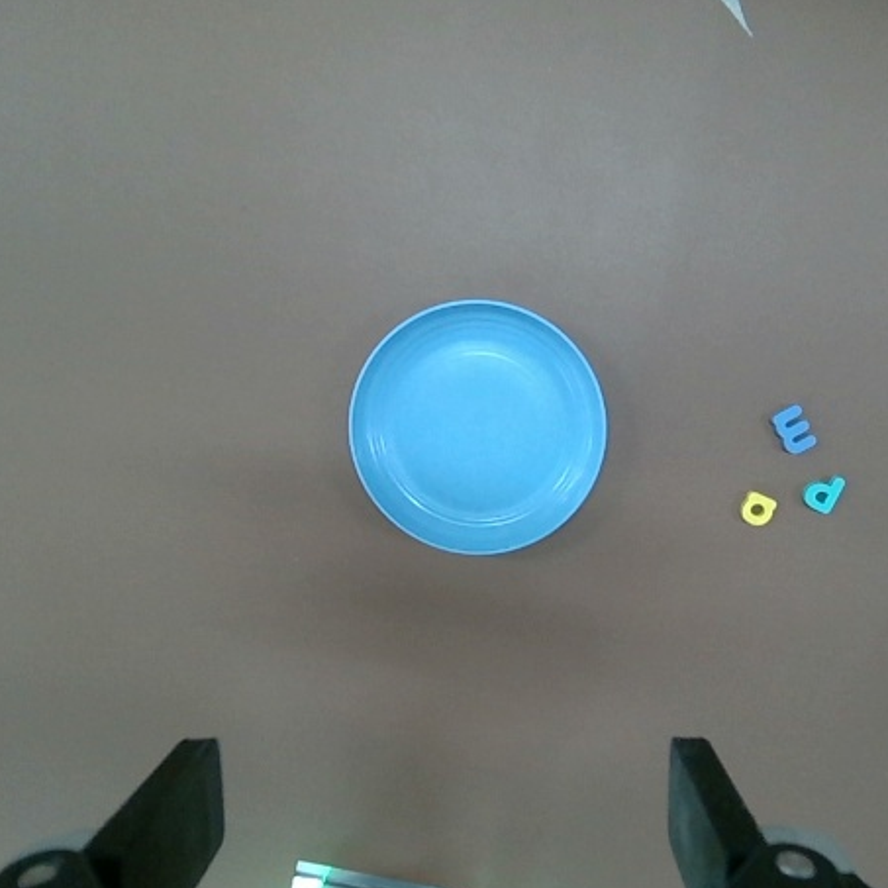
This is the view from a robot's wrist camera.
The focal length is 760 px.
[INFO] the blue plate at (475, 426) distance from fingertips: 17.6 in
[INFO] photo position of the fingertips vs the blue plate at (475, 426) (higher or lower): lower
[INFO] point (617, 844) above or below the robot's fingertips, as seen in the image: below
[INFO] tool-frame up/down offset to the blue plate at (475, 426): up 2.2 in
